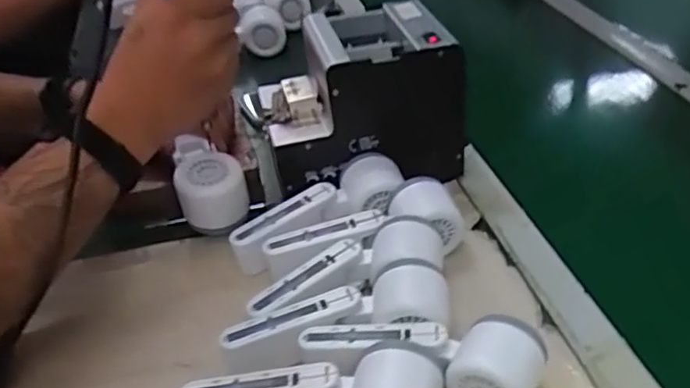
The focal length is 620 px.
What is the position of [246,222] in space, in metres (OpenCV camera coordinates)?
(-0.081, 0.026, 0.543)

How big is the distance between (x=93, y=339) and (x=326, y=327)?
0.614ft

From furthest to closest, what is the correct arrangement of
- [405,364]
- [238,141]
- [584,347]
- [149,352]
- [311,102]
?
[238,141] → [311,102] → [149,352] → [584,347] → [405,364]

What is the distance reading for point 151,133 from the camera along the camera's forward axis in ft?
1.758

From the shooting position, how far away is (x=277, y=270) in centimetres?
50.0

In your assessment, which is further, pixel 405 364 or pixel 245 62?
pixel 245 62

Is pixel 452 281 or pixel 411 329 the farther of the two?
pixel 452 281

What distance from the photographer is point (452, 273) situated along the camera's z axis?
538 millimetres

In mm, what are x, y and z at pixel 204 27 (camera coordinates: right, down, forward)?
(-102, -121, 502)

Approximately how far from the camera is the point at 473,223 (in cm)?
57.3

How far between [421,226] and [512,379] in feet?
0.526

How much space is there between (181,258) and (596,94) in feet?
5.968

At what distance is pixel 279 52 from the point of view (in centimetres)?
87.2

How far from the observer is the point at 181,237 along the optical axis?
1.975 ft

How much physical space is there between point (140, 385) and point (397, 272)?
7.94 inches

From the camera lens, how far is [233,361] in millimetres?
427

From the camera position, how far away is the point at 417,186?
1.781ft

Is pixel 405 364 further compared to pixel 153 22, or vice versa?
pixel 153 22

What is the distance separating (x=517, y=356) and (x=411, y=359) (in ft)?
0.228

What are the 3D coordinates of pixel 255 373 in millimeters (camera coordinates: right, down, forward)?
(-58, 118, 412)

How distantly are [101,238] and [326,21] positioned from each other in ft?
0.943

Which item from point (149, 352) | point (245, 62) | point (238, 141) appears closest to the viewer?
point (149, 352)

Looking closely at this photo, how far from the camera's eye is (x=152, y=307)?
1.727ft
